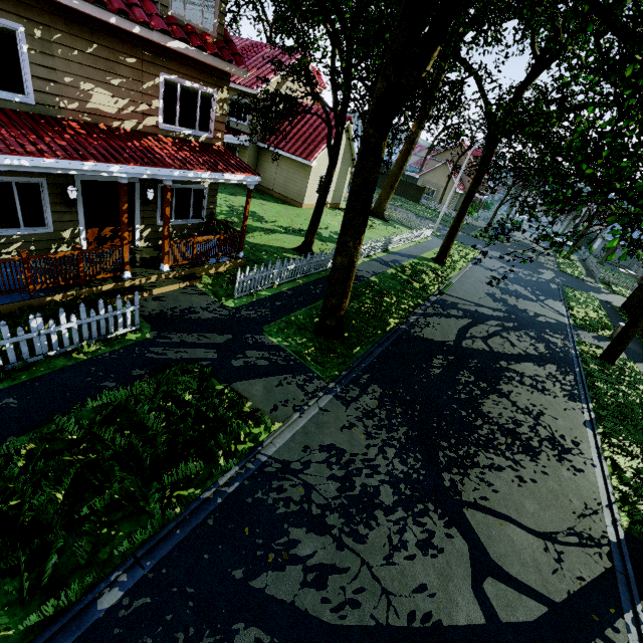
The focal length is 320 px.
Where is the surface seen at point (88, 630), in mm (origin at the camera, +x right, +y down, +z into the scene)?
(-2764, 3671, 3820)

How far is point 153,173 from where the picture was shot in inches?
321

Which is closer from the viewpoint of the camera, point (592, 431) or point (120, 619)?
point (120, 619)

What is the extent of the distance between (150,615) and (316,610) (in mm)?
2187

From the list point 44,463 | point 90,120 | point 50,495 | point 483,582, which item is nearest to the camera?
point 50,495

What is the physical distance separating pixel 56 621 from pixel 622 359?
22179 millimetres

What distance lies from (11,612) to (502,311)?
19.9m

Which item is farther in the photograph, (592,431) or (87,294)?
(592,431)

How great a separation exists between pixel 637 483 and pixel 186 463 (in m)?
11.4

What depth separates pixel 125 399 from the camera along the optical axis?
6422 millimetres

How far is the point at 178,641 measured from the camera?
3.93 metres

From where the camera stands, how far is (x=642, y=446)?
10.2 m

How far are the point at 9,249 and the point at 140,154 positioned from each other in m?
4.12

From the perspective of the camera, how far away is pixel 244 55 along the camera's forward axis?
24.0m

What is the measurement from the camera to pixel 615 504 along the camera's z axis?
7824 mm

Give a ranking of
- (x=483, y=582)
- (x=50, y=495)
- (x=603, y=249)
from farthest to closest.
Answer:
1. (x=603, y=249)
2. (x=483, y=582)
3. (x=50, y=495)

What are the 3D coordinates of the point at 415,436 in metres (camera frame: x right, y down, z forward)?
(2.32, 2.84, 7.93)

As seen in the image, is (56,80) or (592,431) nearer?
(56,80)

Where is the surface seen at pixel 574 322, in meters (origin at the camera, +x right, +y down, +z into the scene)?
(15.66, 0.03, 19.92)

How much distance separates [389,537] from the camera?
18.7 ft

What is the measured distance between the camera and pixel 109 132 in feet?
27.5

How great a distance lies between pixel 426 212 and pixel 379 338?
37046mm

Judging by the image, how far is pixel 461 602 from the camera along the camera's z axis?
5.14 meters
